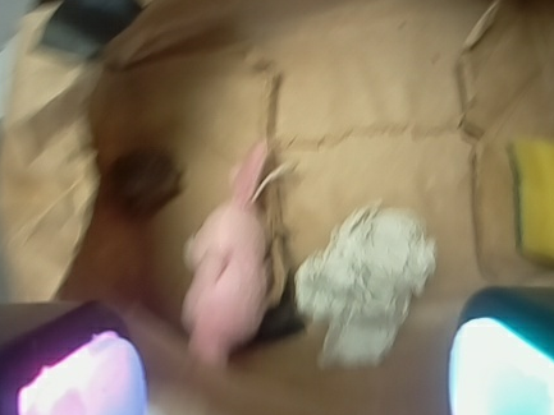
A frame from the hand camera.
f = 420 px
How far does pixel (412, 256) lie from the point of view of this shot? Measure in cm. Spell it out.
nineteen centimetres

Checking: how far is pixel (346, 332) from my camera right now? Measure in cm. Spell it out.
twenty-one centimetres

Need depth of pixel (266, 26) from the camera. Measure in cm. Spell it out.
twenty-three centimetres

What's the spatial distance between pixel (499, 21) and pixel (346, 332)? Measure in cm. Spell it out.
eighteen centimetres

